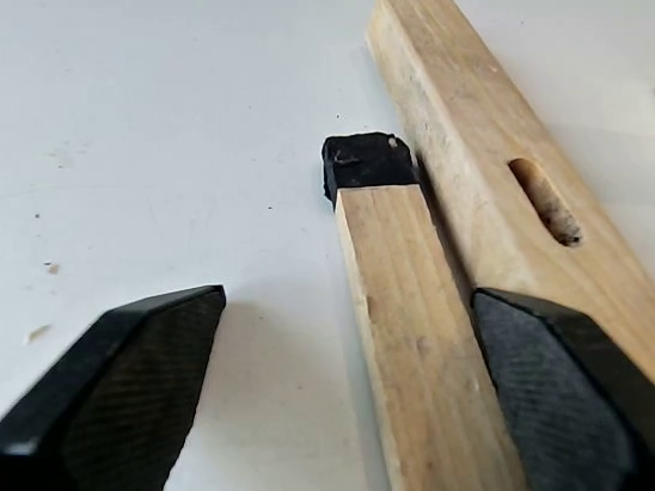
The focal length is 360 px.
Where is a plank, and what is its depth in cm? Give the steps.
Position in the image: (494, 163)
Endpoints: (468, 274), (589, 189)
Size in the image = sqrt((589 - 468)^2 + (274 - 189)^2) = 148 px
Actual size ≈ 4.3 cm
Depth = focal length * actual size / size in the image = 360 * 4.3 / 148 = 10.5 cm
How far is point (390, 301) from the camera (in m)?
0.088
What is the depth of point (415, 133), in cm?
13.3
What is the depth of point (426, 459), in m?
0.075
